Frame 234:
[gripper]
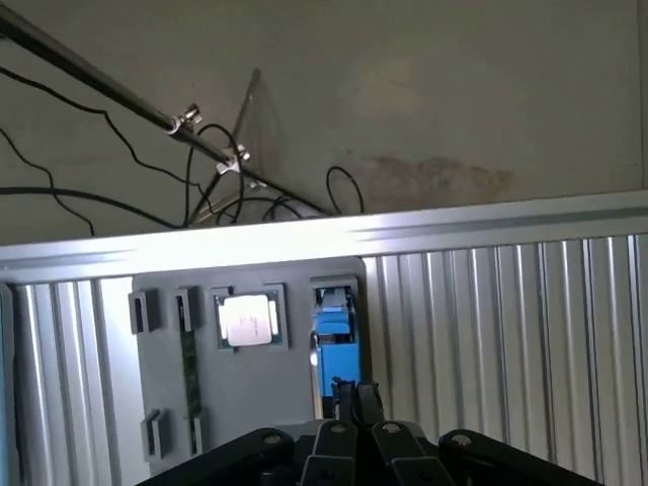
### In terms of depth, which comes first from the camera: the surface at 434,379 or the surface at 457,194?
Looks like the surface at 434,379.

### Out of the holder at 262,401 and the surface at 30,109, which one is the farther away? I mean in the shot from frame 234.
It would be the surface at 30,109.

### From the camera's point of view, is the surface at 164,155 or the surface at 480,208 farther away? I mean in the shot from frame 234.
The surface at 164,155 is further.

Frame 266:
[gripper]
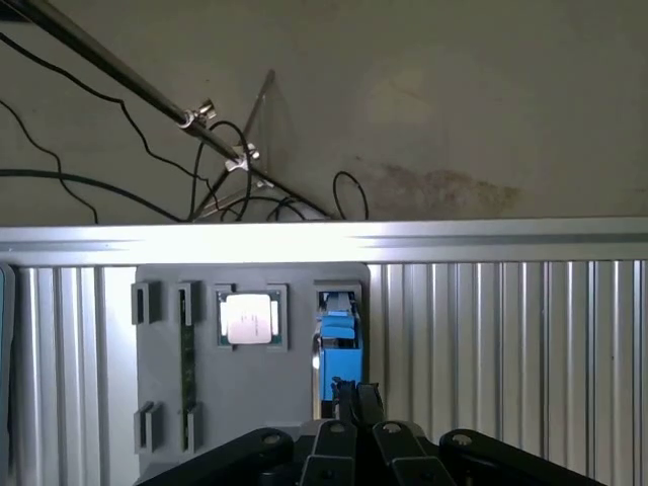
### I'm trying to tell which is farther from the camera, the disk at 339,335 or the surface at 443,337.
The surface at 443,337.

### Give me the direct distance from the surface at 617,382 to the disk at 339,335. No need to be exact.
Around 12 inches, point to point.

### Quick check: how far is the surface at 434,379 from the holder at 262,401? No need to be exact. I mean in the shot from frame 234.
Around 6 inches.

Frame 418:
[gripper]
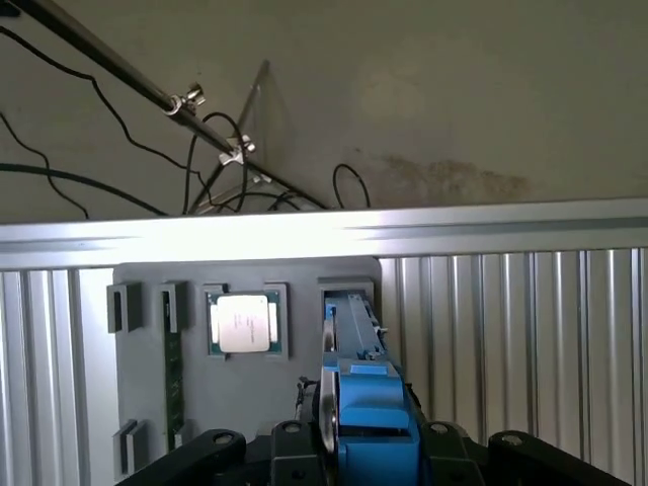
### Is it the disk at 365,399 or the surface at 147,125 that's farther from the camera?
The surface at 147,125, by depth.

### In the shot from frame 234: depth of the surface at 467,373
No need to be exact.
14 inches from the camera.

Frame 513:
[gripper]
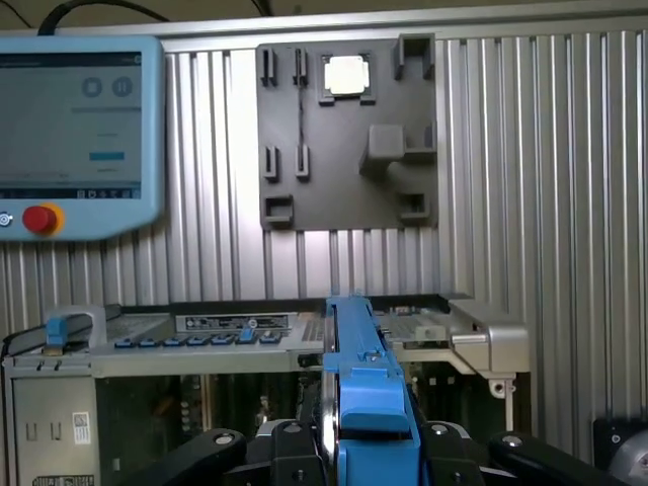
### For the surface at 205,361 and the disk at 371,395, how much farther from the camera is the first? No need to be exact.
Depth difference is 8 inches.

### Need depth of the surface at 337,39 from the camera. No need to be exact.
18 inches, roughly.

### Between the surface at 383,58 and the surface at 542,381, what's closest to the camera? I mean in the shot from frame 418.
It's the surface at 542,381.

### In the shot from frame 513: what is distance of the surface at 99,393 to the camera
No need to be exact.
13 inches from the camera.

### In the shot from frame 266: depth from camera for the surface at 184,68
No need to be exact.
47 inches, roughly.

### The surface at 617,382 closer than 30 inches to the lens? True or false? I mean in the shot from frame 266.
True.

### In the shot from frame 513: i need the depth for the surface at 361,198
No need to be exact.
18 inches from the camera.

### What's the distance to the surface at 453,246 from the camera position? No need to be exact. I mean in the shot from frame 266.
The camera is 14 inches from the surface at 453,246.

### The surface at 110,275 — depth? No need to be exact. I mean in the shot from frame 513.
It's roughly 19 inches from the lens.

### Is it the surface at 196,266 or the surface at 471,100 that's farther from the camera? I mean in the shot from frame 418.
The surface at 471,100 is the more distant one.

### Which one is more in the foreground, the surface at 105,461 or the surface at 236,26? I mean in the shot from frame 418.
The nearer one is the surface at 105,461.

